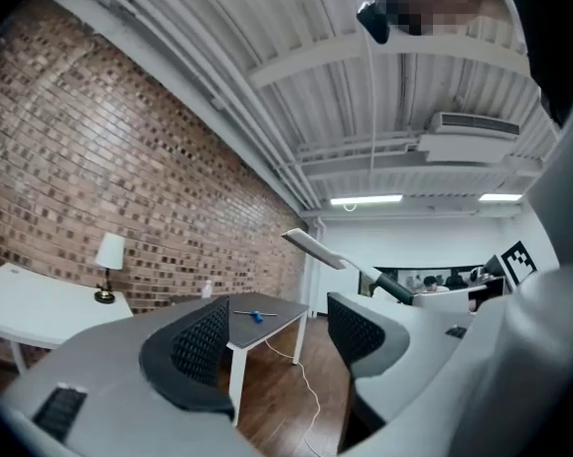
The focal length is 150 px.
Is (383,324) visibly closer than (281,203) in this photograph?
Yes

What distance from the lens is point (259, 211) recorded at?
219.6 cm

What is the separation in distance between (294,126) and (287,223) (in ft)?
5.940

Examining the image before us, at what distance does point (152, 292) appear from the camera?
2.832 feet

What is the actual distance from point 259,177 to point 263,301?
1701mm

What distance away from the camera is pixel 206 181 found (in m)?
1.336

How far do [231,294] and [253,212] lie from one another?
43.61 inches

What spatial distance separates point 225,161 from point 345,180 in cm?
237.1

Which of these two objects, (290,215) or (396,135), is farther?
(290,215)

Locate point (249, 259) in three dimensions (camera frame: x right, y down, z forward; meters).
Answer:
(-0.493, 0.419, 1.978)

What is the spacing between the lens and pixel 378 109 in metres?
1.386

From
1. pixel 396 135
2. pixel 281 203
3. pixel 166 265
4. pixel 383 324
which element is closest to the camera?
pixel 383 324

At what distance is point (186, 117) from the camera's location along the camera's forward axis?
103.6 centimetres

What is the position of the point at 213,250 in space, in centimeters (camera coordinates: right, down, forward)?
(-74.4, 22.8, 142.9)

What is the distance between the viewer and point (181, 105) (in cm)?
95.7

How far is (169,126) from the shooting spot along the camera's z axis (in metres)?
0.910

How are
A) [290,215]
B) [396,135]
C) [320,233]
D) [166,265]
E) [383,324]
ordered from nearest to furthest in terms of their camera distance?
[383,324]
[166,265]
[396,135]
[290,215]
[320,233]

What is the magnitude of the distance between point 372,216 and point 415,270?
5.421 feet

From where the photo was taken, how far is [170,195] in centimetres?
101.5

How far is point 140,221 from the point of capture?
80.9cm

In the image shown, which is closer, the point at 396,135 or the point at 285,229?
the point at 396,135

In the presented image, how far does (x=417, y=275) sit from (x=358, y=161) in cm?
295.6

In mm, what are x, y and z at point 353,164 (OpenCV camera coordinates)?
(1124, -1075, 2288)
